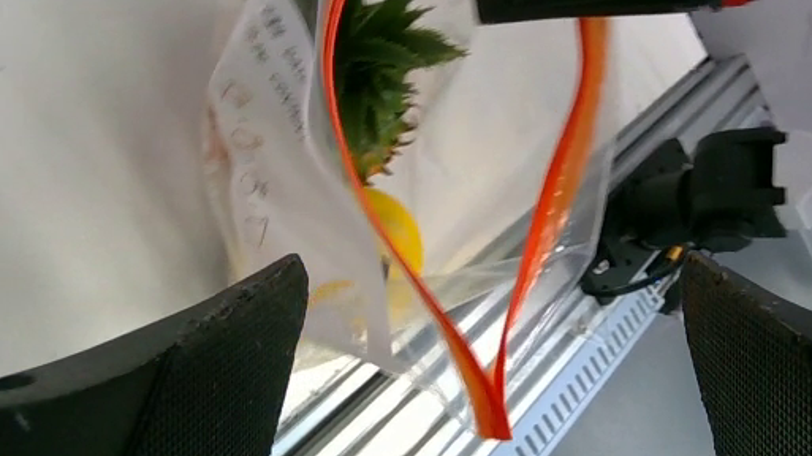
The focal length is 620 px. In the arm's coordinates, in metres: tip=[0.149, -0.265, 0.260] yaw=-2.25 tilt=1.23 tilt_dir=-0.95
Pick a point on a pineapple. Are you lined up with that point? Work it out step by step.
Pineapple: pixel (383, 45)
Where the gripper would land if lowered straight down: (220, 318)
Gap right in the picture ≈ 0.014 m
Gap up in the picture ≈ 0.104 m
Picture right, in the arm's axes = (cos(yaw), sin(yaw)) = (cos(-2.25), sin(-2.25)) = (-0.628, -0.778)
Picture up, in the arm's axes = (-sin(yaw), cos(yaw)) = (0.778, -0.628)
Move = gap right * picture right + gap up * picture up = 0.014 * (-0.628, -0.778) + 0.104 * (0.778, -0.628) = (0.072, -0.076) m
Target = tip + move = (0.149, -0.265) + (0.072, -0.076) = (0.221, -0.341) m
Length of the move = sqrt(0.072^2 + (-0.076)^2) = 0.105 m
Lined up (within 0.02 m)? 0.105 >= 0.02, so no
